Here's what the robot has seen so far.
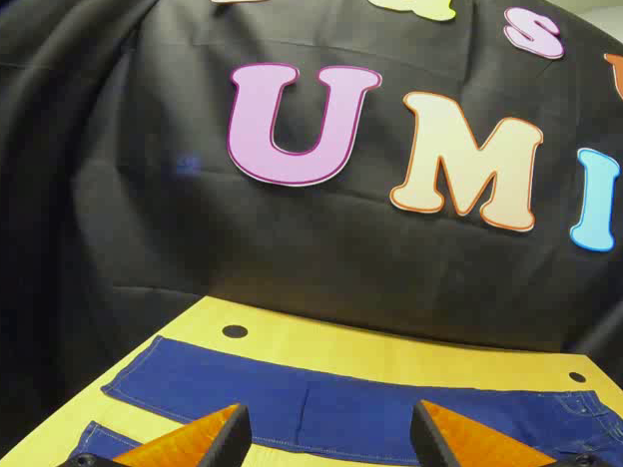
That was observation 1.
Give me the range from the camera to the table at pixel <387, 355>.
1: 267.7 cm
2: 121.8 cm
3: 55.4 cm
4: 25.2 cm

3

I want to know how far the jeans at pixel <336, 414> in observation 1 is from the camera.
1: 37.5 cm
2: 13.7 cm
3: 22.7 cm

1

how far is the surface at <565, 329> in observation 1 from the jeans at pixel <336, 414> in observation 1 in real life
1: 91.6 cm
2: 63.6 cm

2

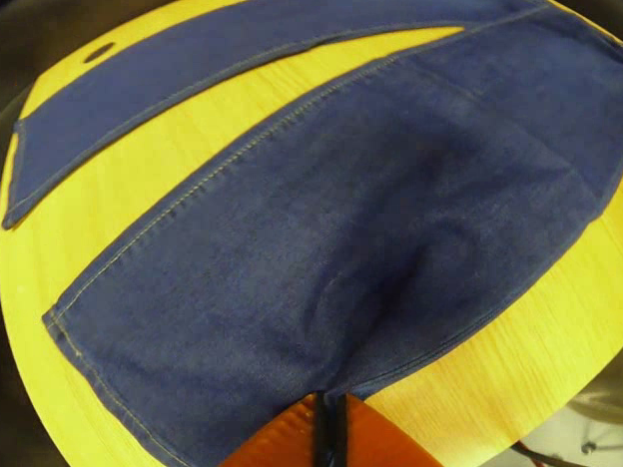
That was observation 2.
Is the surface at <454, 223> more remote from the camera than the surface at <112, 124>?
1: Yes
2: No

2

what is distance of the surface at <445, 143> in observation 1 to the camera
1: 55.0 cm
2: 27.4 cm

1

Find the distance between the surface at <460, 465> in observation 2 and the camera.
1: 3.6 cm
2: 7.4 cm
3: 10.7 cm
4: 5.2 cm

3

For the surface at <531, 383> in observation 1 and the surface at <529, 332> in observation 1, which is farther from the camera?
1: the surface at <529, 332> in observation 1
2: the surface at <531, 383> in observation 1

1

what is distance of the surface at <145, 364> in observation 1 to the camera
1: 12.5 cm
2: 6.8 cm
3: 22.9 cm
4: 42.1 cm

4

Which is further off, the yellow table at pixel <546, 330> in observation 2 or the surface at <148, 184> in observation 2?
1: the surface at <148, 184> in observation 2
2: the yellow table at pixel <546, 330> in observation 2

1

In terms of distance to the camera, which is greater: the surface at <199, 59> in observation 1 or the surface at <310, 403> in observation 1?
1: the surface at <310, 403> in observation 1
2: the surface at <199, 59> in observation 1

2

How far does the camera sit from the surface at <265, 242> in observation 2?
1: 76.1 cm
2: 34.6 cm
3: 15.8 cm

3

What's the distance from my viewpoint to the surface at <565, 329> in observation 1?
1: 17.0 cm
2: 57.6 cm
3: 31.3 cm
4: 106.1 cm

2

